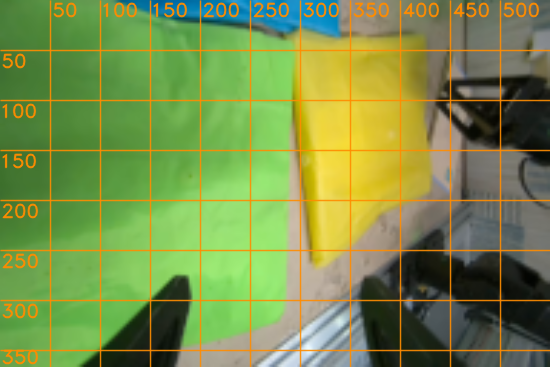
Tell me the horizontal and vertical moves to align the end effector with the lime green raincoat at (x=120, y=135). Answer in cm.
left 10.2 cm and up 3.5 cm
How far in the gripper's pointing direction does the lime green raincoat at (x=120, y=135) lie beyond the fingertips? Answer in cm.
7.2 cm
